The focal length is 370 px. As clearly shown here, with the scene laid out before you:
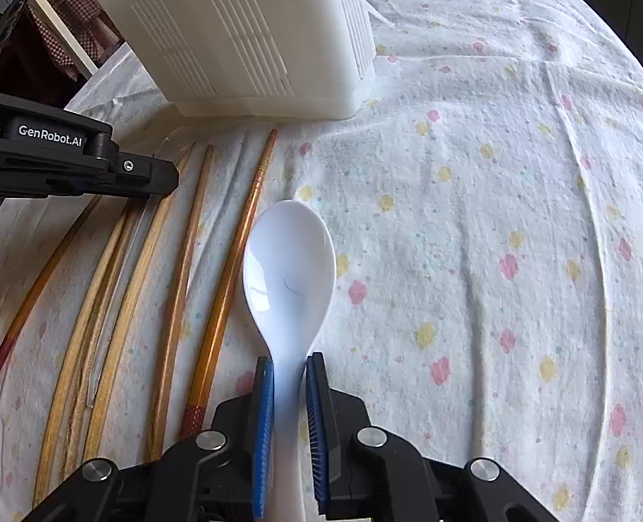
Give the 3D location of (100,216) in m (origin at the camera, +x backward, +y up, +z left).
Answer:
(-0.204, 0.031, 0.141)

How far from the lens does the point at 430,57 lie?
0.202m

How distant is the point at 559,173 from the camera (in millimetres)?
142

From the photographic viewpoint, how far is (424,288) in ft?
0.435

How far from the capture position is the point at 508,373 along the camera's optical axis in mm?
109

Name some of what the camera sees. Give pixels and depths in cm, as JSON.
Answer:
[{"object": "white plastic spoon", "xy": [289, 276], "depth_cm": 14.2}, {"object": "chopsticks", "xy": [176, 299], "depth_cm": 15.2}, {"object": "table", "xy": [557, 246], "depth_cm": 12.7}]

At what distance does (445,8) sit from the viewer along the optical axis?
0.789 feet

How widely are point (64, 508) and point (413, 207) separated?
6.07 inches

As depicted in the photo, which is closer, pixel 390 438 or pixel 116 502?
pixel 116 502

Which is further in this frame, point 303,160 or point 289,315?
point 303,160

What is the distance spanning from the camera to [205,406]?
0.128 meters

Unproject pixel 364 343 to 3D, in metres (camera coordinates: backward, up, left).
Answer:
(-0.128, -0.029, -0.016)

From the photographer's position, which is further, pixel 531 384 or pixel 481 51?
pixel 481 51

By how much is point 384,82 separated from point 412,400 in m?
0.172

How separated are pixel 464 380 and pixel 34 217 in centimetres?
31.9

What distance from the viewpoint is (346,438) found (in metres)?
0.079

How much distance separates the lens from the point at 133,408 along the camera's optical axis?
0.134m

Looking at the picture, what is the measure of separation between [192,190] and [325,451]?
0.157 meters
